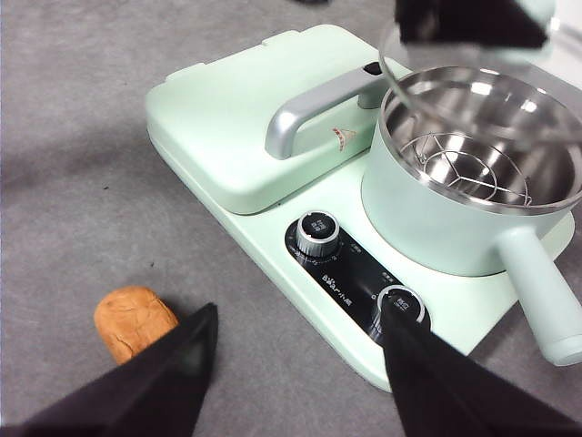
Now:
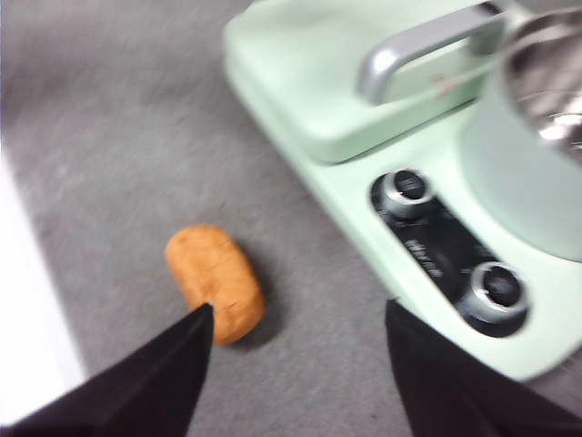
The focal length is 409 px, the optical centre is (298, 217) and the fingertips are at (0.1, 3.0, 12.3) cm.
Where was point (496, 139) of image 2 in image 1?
[386, 180]
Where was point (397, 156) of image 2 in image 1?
[309, 201]
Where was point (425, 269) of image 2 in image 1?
[339, 300]
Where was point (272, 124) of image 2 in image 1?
[194, 183]
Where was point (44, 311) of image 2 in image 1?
out of view
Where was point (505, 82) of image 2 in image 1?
[388, 132]
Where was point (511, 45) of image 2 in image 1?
[390, 100]
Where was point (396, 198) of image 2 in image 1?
[309, 239]
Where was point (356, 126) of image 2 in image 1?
[267, 179]
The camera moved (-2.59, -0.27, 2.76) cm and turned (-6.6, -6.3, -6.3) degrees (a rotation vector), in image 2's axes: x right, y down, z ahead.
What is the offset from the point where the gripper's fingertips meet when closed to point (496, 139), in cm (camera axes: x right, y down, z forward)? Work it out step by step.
In image 1: (386, 180)
Lens distortion: small
Without the rotation = (386, 180) rotated by (6.6, 6.3, 6.3) degrees = (443, 143)
Disparity in x = 443 - 496 = -53 px
Pixels from centre = 443 - 298 = 145 px
Depth = (focal length * move right - pixels from centre * move ahead) / disparity = (409 * (-2.59) - 145 * 2.76) / (-53) = (-1059.31 - 400.2) / (-53) = -1459.51 / (-53) = 27.5 cm
Right of the camera = (x - centre x) * depth / focal length = (496 - 298) * 27.5 / 409 = 13.3 cm
Down from the camera = (y - centre y) * depth / focal length = (139 - 217) * 27.5 / 409 = -5.2 cm
Offset = (right, down, depth) - fingertips = (13.3, -5.2, 27.5) - (0.1, 3.0, 12.3) = (13.2, -8.2, 15.2) cm
Between the fingers? no
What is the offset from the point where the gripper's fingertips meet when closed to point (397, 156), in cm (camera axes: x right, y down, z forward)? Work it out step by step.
In image 1: (309, 201)
Lens distortion: small
Without the rotation = (309, 201) rotated by (6.6, 6.3, 6.3) degrees = (359, 157)
Disparity in x = 359 - 397 = -38 px
Pixels from centre = 359 - 298 = 61 px
Depth = (focal length * move right - pixels from centre * move ahead) / disparity = (409 * (-2.59) - 61 * 2.76) / (-38) = (-1059.31 - 168.36) / (-38) = -1227.67 / (-38) = 32.3 cm
Right of the camera = (x - centre x) * depth / focal length = (397 - 298) * 32.3 / 409 = 7.8 cm
Down from the camera = (y - centre y) * depth / focal length = (156 - 217) * 32.3 / 409 = -4.8 cm
Offset = (right, down, depth) - fingertips = (7.8, -4.8, 32.3) - (0.1, 3.0, 12.3) = (7.7, -7.8, 20.0) cm
Between the fingers? no
